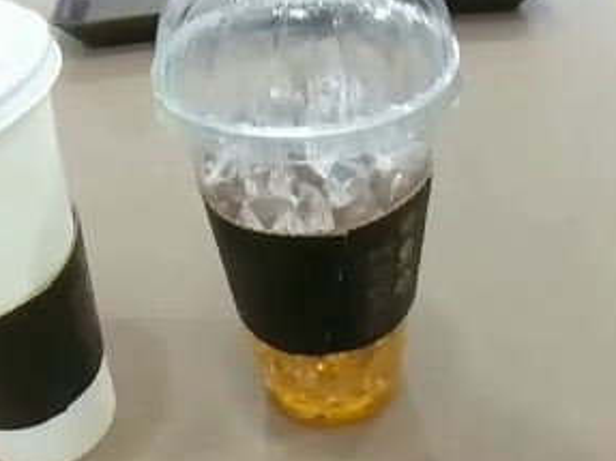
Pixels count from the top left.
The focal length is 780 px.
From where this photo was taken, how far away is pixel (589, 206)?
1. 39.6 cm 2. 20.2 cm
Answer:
1.
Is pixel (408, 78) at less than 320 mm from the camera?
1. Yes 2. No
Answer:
1.
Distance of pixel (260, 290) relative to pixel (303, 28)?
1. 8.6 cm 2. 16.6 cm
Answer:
1.
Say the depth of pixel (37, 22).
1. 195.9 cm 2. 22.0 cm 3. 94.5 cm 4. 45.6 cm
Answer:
2.
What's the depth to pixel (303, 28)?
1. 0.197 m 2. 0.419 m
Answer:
1.
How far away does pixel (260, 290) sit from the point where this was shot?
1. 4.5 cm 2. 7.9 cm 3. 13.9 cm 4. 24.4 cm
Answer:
4.
